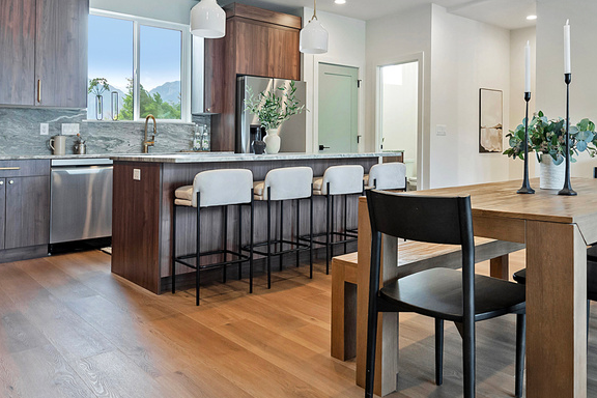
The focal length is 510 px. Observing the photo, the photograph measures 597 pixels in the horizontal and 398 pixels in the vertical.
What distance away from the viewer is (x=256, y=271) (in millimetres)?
4036

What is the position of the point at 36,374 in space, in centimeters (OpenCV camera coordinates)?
(-107, 72, 231)

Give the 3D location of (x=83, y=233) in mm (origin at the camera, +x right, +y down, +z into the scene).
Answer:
(-1959, 307, 5028)

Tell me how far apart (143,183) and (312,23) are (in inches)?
77.6

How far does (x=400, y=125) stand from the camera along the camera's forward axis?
29.1 ft

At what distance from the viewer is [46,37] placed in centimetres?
498

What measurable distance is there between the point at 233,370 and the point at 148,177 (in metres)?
1.77

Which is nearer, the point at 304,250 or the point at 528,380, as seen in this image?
the point at 528,380

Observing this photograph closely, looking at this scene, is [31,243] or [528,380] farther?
[31,243]

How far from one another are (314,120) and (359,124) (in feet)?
2.65

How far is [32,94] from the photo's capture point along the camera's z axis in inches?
195

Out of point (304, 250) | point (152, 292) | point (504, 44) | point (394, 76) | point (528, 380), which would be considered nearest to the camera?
point (528, 380)

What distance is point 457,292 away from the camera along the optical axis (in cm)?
169

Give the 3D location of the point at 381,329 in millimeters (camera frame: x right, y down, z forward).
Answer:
(321, 487, 1947)

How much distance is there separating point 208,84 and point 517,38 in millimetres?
4697

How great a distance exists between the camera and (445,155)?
6499mm

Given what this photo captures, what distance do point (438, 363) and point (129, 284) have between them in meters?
2.49

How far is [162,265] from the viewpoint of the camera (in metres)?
3.54

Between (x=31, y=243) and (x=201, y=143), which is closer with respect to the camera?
(x=31, y=243)

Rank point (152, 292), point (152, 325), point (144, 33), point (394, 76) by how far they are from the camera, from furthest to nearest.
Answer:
point (394, 76) → point (144, 33) → point (152, 292) → point (152, 325)

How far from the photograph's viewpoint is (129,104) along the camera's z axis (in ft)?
19.1

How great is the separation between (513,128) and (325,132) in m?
3.03

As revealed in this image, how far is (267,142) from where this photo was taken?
4.46 metres
